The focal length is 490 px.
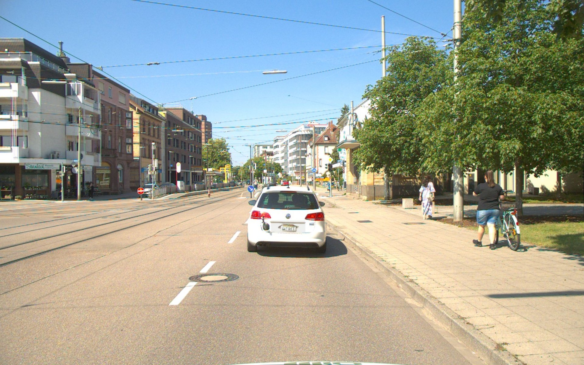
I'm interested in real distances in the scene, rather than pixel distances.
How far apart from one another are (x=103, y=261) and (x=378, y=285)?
581cm

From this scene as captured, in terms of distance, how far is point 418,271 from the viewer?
312 inches

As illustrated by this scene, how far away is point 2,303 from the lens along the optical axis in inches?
250

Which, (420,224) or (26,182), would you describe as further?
(26,182)

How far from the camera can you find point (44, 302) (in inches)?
256

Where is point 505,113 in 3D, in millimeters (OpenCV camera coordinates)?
(6880, -2074, 16187)

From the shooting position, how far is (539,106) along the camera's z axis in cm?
1479

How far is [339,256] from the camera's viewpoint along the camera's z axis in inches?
414

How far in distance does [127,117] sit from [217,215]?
177 ft

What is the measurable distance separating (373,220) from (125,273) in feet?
39.1

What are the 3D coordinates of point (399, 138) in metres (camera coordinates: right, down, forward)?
(5.59, -2.11, 26.74)

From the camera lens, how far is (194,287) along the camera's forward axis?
7153 millimetres

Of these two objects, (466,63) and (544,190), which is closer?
(466,63)

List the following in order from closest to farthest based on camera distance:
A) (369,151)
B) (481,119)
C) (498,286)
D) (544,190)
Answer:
(498,286), (481,119), (369,151), (544,190)

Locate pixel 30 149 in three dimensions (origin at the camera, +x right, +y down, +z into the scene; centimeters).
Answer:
(-2520, -275, 4652)

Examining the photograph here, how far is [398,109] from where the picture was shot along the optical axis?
29914 millimetres

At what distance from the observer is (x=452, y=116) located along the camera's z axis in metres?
17.9

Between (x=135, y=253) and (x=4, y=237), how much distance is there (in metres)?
6.75

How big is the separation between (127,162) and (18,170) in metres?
25.2

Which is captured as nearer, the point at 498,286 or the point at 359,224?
the point at 498,286

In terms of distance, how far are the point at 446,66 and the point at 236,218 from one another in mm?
10514

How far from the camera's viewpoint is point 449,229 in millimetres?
14419

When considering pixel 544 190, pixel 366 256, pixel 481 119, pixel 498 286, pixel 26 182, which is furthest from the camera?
pixel 26 182
